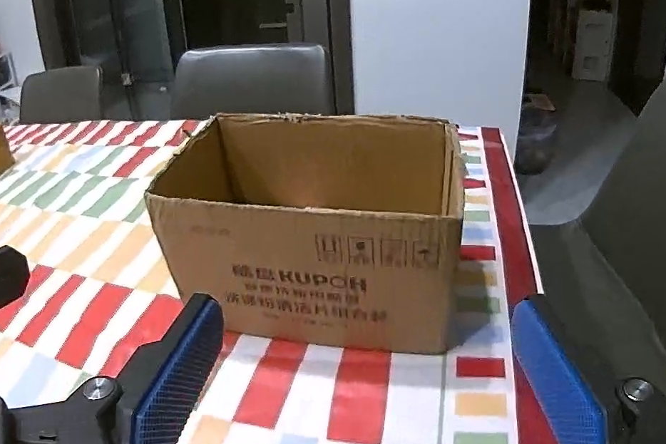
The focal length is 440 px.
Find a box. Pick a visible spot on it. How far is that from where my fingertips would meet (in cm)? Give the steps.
Where the fingertips would meet: pixel (371, 297), depth: about 12.9 cm
Box: pixel (319, 226), depth: about 28.1 cm
Ahead = object depth - fingertip depth = 28.1 - 12.9 = 15.2 cm
Right of the fingertips: about -3.2 cm
Down from the fingertips: about -0.4 cm
Straight-line distance = sqrt(ahead^2 + right^2 + down^2) = sqrt(15.2^2 + (-3.2)^2 + (-0.4)^2) = 15.5 cm
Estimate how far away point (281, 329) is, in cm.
35.2
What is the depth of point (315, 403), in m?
0.309
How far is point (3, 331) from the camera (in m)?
0.339
